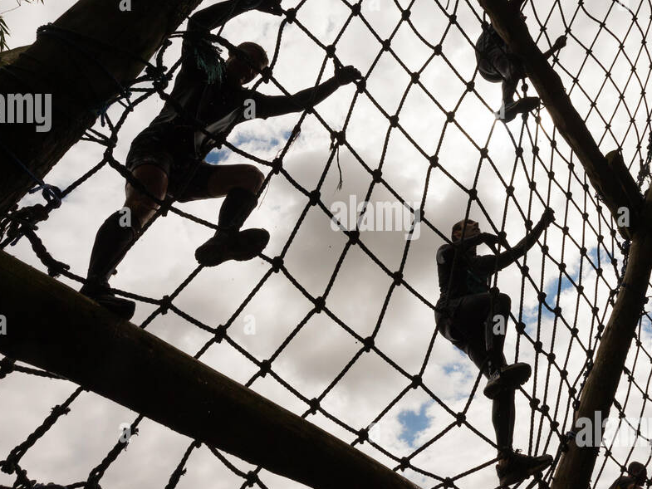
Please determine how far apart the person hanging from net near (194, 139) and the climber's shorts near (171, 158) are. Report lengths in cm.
Roughly 15.8 centimeters in a straight line.
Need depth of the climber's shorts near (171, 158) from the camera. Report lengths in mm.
The depth is 3556 millimeters.
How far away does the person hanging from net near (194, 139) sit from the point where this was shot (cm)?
Looks like 358.4 centimeters.
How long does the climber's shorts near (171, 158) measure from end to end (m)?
My estimate is 0.443 meters.
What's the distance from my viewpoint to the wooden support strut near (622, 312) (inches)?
184.0 inches or so.
